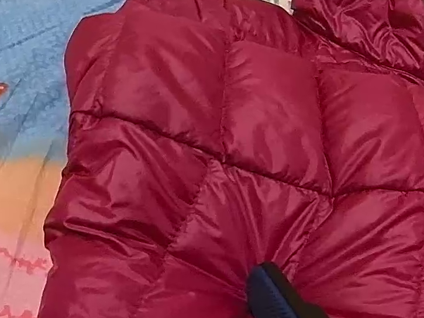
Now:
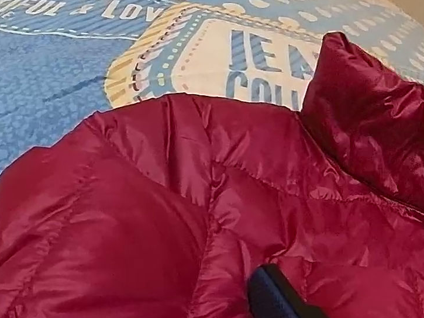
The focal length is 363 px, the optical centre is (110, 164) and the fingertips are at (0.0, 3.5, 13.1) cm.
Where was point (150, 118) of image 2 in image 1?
[177, 0]
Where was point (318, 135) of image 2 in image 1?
[309, 24]
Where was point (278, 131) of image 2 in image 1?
[278, 17]
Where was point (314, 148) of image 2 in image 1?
[308, 32]
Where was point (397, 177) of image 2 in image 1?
[380, 48]
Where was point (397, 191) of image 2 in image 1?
[382, 58]
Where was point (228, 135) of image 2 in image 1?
[241, 11]
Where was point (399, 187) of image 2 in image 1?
[383, 55]
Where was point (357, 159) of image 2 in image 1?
[344, 37]
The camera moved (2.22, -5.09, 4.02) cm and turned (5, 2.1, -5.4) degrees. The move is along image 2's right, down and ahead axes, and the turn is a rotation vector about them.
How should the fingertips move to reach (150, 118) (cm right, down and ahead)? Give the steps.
In image 1: (177, 0)
Lens distortion: too large to triangulate
Depth ≈ 15.0 cm
Right of the camera = (x − centre x) × depth / focal length = (150 − 110) × 15.0 / 363 = 1.7 cm
Down from the camera = (y − centre y) × depth / focal length = (118 − 164) × 15.0 / 363 = -1.9 cm
Offset = (right, down, depth) − fingertips = (1.7, -1.9, 15.0) − (0.0, 3.5, 13.1) = (1.7, -5.4, 1.9) cm
Would the fingertips close on that exact spot? no
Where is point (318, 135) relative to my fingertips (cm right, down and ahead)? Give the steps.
In image 1: (309, 24)
Lens distortion: too large to triangulate
Depth ≈ 18.0 cm
Right of the camera ≈ 11.8 cm
Down from the camera ≈ -1.7 cm
Offset = (right, down, depth) − fingertips = (11.8, -1.7, 18.0) − (0.0, 3.5, 13.1) = (11.8, -5.2, 4.9) cm
Would the fingertips close on that exact spot? no
